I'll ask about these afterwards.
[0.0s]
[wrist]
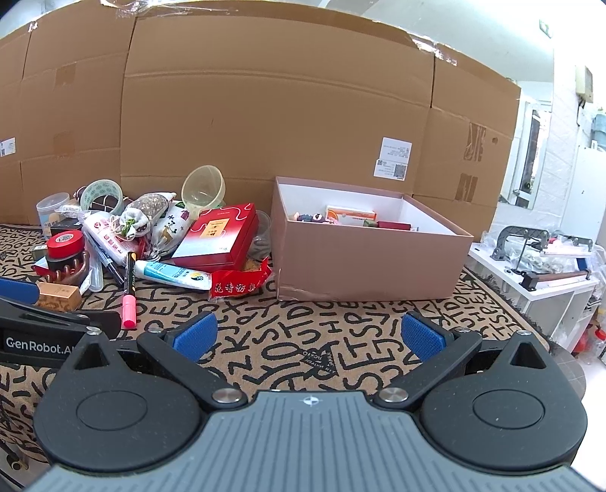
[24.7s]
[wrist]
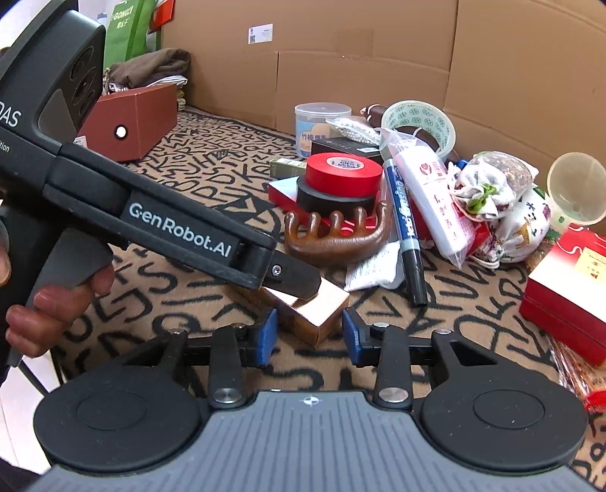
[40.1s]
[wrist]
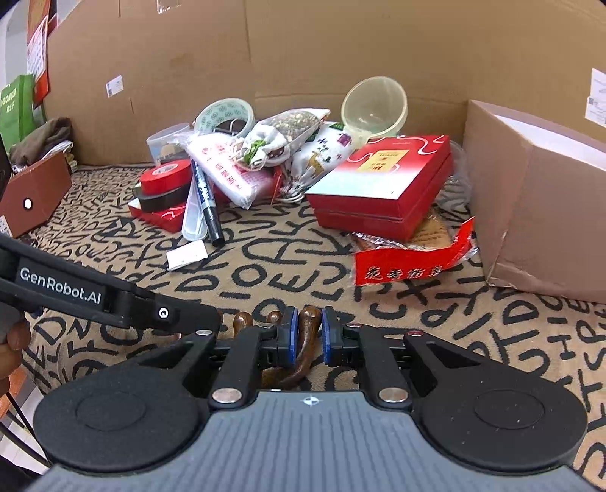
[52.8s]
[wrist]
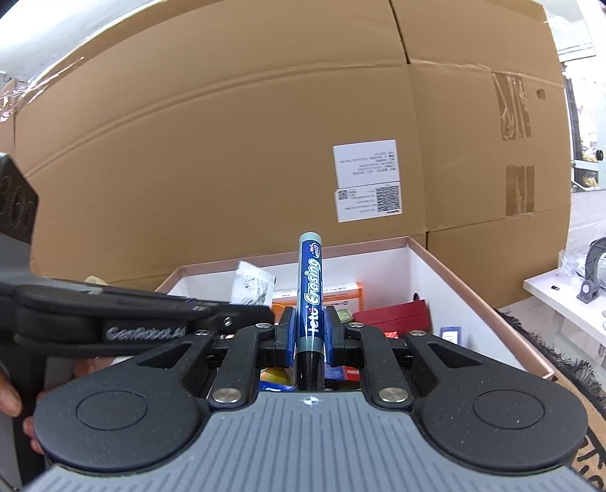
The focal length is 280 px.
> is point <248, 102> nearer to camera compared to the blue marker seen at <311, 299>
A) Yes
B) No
B
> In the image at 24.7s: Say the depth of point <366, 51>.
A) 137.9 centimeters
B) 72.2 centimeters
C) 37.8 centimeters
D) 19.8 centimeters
C
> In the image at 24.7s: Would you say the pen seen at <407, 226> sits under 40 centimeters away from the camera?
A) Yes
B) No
A
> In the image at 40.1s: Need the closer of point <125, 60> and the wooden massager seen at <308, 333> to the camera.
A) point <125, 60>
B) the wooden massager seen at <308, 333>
B
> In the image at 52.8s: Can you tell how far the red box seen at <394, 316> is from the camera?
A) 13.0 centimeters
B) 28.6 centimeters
B
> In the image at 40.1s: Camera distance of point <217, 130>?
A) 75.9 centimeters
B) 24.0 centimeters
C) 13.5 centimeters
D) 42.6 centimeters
D
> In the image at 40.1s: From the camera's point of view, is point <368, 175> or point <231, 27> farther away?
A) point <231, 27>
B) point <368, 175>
A
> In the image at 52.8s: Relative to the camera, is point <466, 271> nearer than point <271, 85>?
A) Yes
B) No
B
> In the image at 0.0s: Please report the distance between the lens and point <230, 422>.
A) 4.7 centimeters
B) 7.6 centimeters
A
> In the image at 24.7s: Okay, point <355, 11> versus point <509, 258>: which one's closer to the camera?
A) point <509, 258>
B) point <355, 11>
A
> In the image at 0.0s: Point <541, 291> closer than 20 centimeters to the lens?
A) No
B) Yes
A
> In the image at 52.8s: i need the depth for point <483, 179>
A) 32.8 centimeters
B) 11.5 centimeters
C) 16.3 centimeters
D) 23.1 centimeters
A
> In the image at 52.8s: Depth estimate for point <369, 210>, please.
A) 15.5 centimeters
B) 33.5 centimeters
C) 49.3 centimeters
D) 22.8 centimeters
B
